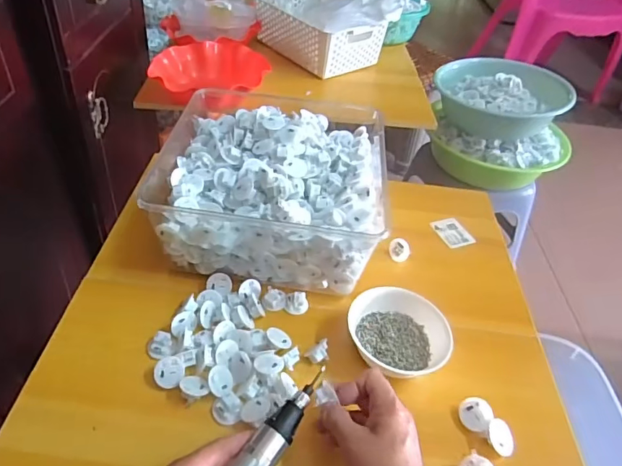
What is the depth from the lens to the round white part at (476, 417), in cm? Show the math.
Edge pixels: (476, 397), (476, 433)
Real size parallel to the image plane ≈ 4.0 cm
Apparent size = 433 − 397 = 36 px
Focal length ≈ 470 px
Distance from the camera = focal length × real size ÷ apparent size = 470 × 4.0 ÷ 36 = 52.2 cm
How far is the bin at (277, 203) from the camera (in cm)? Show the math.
Edge pixels: (135, 195), (387, 194)
Real size parallel to the image plane ≈ 37.8 cm
Apparent size = √((387 − 135)² + (195 − 194)²) = 252 px
Distance from the camera = focal length × real size ÷ apparent size = 470 × 37.8 ÷ 252 = 70.5 cm
